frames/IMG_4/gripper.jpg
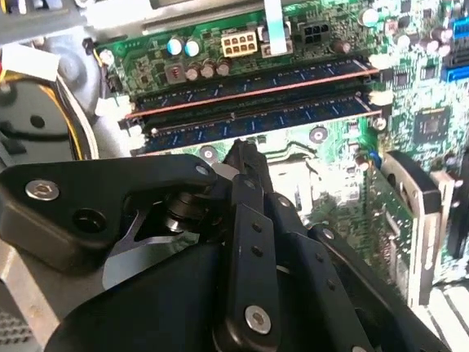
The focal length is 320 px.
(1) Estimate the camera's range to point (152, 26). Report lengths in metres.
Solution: 0.188 metres
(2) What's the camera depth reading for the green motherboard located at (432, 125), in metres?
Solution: 0.205 metres
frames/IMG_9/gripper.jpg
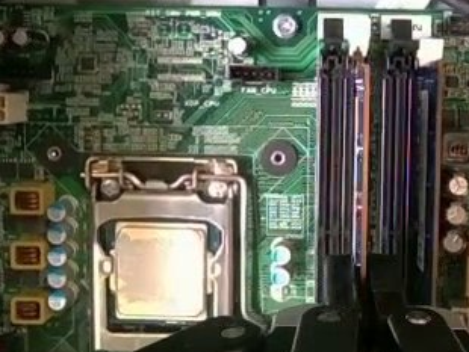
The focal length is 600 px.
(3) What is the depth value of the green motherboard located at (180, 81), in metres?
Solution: 0.199 metres
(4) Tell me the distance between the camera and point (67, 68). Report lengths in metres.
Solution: 0.204 metres
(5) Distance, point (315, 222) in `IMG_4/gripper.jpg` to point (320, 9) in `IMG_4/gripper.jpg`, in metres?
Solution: 0.148 metres
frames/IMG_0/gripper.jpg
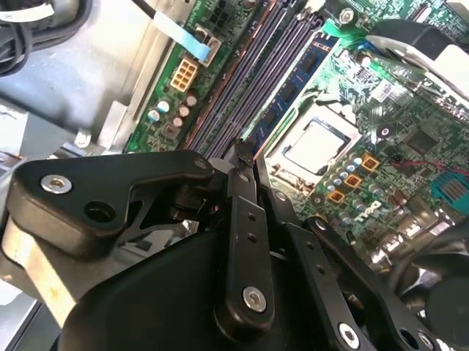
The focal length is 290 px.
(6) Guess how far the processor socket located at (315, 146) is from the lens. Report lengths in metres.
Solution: 0.212 metres
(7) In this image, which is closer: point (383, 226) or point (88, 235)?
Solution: point (88, 235)
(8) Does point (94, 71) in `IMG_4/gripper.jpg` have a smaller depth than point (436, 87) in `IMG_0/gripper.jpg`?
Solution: no
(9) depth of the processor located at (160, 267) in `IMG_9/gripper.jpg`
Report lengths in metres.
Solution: 0.205 metres
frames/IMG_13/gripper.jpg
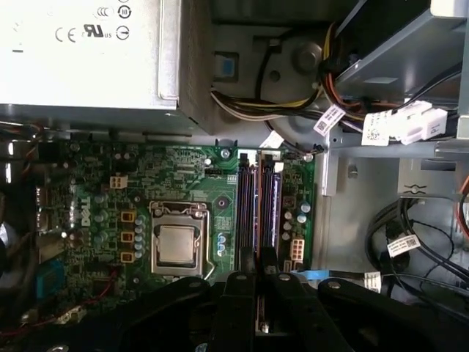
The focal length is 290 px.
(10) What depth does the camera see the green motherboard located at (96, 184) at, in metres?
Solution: 0.255 metres
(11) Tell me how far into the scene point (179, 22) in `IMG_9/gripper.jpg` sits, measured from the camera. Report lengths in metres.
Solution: 0.196 metres
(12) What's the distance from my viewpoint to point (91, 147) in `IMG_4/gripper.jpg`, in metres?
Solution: 0.217 metres
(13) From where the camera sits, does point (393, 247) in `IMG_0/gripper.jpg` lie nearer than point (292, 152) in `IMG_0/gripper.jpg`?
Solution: no
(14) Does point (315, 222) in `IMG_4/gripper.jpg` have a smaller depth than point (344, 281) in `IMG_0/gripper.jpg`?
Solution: no
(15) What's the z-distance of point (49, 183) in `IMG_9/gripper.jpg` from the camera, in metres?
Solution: 0.209 metres
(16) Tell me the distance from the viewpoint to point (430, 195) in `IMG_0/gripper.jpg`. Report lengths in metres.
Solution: 0.236 metres
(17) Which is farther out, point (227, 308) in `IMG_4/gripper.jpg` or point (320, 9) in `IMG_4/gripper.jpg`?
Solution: point (320, 9) in `IMG_4/gripper.jpg`
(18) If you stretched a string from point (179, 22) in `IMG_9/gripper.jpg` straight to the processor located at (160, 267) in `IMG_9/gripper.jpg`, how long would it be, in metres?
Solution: 0.081 metres
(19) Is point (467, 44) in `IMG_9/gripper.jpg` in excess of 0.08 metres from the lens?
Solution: yes
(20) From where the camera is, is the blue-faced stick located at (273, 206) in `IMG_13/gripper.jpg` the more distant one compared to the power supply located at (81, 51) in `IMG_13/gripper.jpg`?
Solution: yes
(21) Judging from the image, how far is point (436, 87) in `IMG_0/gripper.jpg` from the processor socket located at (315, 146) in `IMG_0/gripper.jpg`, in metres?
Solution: 0.092 metres
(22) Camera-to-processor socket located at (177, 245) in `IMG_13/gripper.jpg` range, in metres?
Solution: 0.254 metres
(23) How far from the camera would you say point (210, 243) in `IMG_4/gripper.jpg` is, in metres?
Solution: 0.087 metres
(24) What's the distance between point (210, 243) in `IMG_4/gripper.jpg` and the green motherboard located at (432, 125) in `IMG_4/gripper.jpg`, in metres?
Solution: 0.185 metres
